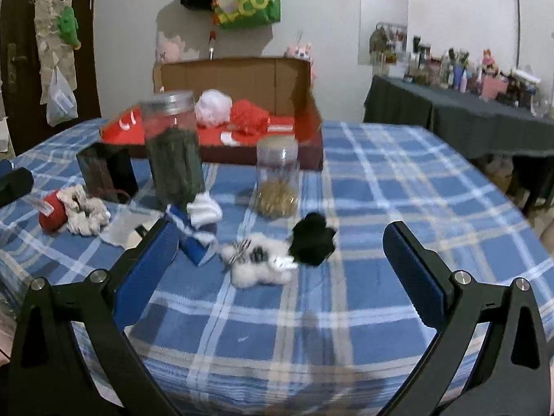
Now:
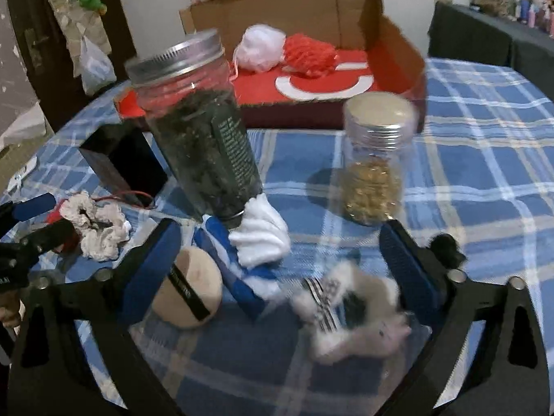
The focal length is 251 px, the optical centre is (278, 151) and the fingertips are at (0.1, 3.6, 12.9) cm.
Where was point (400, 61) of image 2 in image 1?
[312, 123]
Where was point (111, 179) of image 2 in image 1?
[98, 180]
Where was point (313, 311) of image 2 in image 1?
[234, 254]
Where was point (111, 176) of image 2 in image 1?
[101, 176]
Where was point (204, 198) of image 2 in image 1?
[169, 196]
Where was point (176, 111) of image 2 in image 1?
[164, 134]
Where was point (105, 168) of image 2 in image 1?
[97, 170]
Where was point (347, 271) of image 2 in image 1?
[257, 236]
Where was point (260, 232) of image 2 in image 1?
[205, 204]
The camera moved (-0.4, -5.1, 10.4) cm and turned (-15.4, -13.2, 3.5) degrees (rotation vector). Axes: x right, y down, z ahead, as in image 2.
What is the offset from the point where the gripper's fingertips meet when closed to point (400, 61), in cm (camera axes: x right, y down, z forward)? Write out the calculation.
Same point in image 1: (312, 123)
Lens distortion: too large to triangulate
Depth by eye ≈ 25.9 cm
Right of the camera ≈ 14.4 cm
Down from the camera ≈ -10.6 cm
From the fingertips = (right, down, depth) - fingertips = (14.4, -10.6, 25.9) - (0.1, 3.6, 12.9) = (14.3, -14.2, 13.0) cm
Between the fingers? no
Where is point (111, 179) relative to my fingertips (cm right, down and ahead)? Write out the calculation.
Same point in image 1: (98, 180)
Lens distortion: too large to triangulate
Depth by eye ≈ 19.4 cm
Right of the camera ≈ -15.5 cm
Down from the camera ≈ 2.6 cm
From the fingertips = (right, down, depth) - fingertips = (-15.5, 2.6, 19.4) - (0.1, 3.6, 12.9) = (-15.6, -1.0, 6.5) cm
Between the fingers? no
